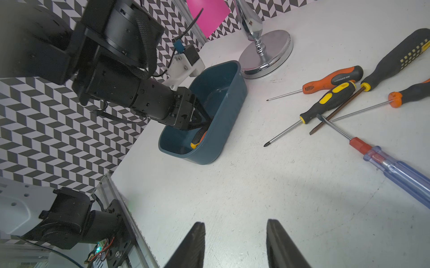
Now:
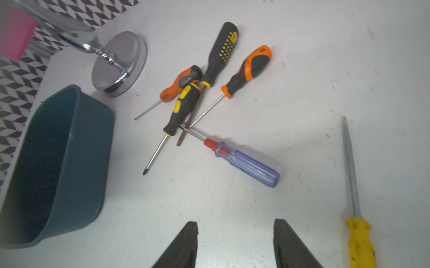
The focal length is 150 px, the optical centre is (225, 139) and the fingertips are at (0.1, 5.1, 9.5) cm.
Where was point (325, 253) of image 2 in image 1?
out of view
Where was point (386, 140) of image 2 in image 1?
out of view
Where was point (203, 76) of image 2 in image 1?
[363, 78]
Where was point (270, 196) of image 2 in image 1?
out of view
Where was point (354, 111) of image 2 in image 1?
out of view
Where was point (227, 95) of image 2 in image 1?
[393, 104]
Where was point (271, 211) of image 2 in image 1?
out of view
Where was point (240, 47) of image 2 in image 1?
[426, 58]
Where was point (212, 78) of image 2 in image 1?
[375, 82]
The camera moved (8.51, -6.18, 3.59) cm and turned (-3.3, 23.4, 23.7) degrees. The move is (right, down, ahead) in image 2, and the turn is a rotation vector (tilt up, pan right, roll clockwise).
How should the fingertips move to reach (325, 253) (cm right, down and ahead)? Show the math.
Match in image 1: out of view, so can't triangulate
Estimated depth ≈ 13.6 cm
Right of the camera ≈ 9.0 cm
Down from the camera ≈ 9.7 cm
From the fingertips = (right, down, depth) − fingertips = (9.0, 9.7, 13.6) − (0.1, 5.1, 9.5) = (8.9, 4.6, 4.1) cm
Between the fingers? no
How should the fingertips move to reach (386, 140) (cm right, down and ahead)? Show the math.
Match in image 1: out of view, so can't triangulate
Estimated depth ≈ 14.0 cm
Right of the camera = (x − centre x) × depth / focal length = (386 − 225) × 14.0 / 150 = 15.0 cm
Down from the camera = (y − centre y) × depth / focal length = (140 − 139) × 14.0 / 150 = 0.1 cm
From the fingertips = (right, down, depth) − fingertips = (15.0, 0.1, 14.0) − (0.1, 5.1, 9.5) = (14.9, -5.0, 4.5) cm
Between the fingers? no
